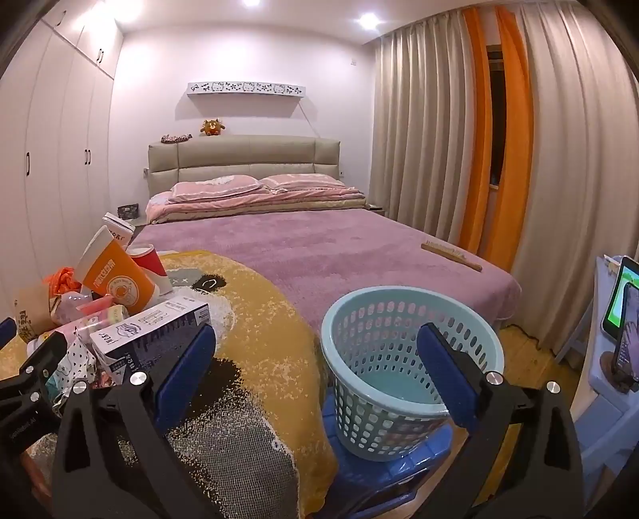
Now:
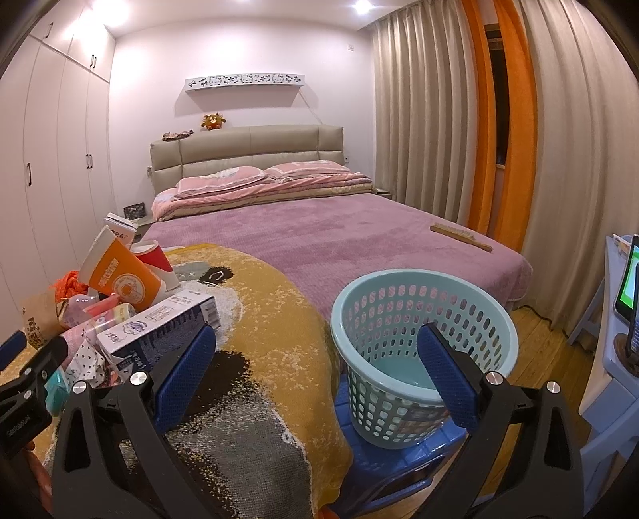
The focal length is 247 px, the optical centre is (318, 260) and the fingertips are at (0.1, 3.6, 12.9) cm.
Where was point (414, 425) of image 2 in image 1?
[400, 438]
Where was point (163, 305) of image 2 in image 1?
[157, 309]
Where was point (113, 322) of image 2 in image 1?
[106, 323]
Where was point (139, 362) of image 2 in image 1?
[132, 365]
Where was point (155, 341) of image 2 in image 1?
[148, 344]
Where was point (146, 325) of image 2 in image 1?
[140, 328]
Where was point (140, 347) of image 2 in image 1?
[133, 350]
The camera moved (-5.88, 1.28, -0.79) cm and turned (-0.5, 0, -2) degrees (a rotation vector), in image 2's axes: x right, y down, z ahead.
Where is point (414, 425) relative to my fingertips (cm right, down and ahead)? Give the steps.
Same point in image 1: (400, 438)
Lens distortion: too large to triangulate
Depth ≈ 25.2 cm
Right of the camera ≈ 12.6 cm
Down from the camera ≈ 21.7 cm
From the fingertips = (right, down, depth) − fingertips = (12.6, 21.7, 25.2) − (0.1, 3.6, 12.9) = (12.5, 18.1, 12.3) cm
Between the fingers? no
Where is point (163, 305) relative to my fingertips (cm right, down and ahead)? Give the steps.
Same point in image 1: (157, 309)
Lens distortion: too large to triangulate
Depth ≈ 22.4 cm
Right of the camera ≈ -16.7 cm
Down from the camera ≈ 4.9 cm
From the fingertips = (right, down, depth) − fingertips = (-16.7, 4.9, 22.4) − (0.1, 3.6, 12.9) = (-16.8, 1.3, 9.5) cm
Between the fingers? no
